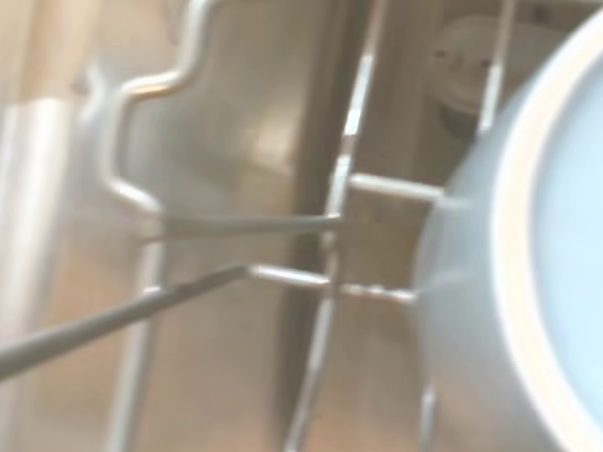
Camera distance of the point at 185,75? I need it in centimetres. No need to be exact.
18 cm, roughly.
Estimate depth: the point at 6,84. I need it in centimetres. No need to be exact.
Depth: 26 cm.
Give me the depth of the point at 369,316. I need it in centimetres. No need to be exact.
About 29 cm.
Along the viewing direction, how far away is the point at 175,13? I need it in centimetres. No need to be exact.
26 cm or so.
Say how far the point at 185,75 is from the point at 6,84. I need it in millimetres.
The distance is about 101 mm.
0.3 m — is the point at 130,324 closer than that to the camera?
yes
